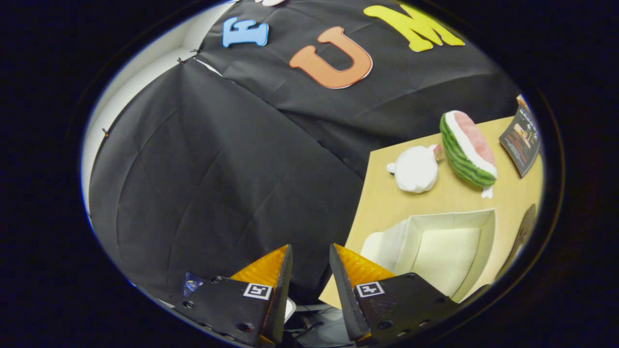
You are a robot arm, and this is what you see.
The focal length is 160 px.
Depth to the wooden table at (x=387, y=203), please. Around 20.5 in.
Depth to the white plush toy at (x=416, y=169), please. Around 15.1 in.
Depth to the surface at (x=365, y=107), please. Around 24.4 in.
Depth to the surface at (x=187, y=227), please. Around 20.7 in.
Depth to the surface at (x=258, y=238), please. Around 29.7 in.
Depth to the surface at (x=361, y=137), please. Around 31.0 in.
